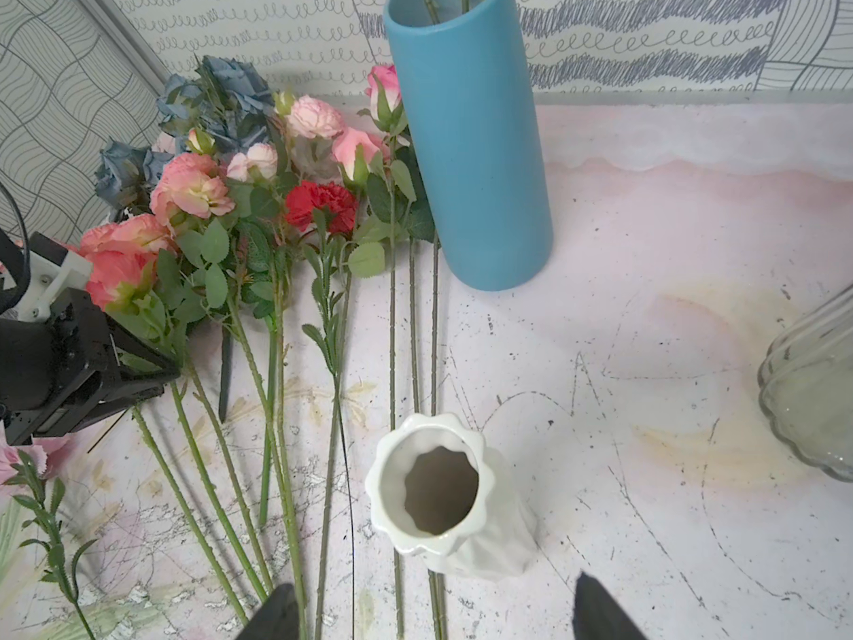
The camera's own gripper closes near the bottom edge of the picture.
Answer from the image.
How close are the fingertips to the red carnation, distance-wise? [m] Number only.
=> 0.401
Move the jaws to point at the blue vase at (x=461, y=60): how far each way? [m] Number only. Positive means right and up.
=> (0.014, 0.106)
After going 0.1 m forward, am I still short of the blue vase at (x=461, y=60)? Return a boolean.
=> true
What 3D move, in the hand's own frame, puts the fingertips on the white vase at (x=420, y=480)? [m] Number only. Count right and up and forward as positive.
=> (-0.006, -0.048, 0.089)
